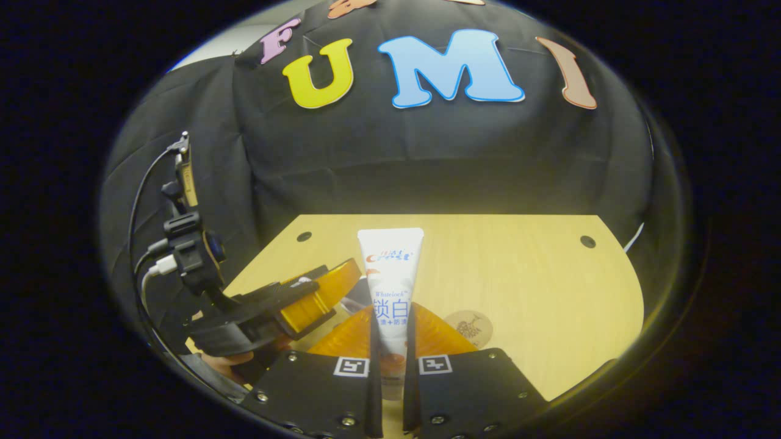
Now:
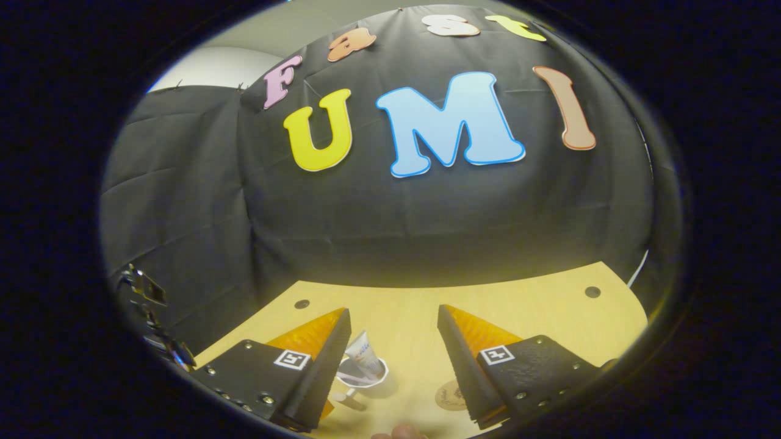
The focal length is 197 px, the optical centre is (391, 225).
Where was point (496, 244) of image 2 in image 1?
[494, 177]
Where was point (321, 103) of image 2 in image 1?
[321, 52]
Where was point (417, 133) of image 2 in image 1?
[418, 71]
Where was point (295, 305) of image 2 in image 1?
[298, 238]
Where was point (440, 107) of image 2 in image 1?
[442, 52]
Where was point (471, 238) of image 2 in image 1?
[470, 168]
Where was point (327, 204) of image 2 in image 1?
[328, 138]
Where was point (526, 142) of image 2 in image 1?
[526, 88]
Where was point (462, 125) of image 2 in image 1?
[464, 68]
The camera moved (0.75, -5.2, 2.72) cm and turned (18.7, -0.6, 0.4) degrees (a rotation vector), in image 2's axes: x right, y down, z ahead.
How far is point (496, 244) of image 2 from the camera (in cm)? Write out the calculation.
Same point in image 1: (494, 177)
Lens distortion: too large to triangulate
Depth ≈ 47.9 cm
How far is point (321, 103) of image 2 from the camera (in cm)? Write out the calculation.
Same point in image 1: (321, 52)
Lens distortion: too large to triangulate
Depth ≈ 55.2 cm
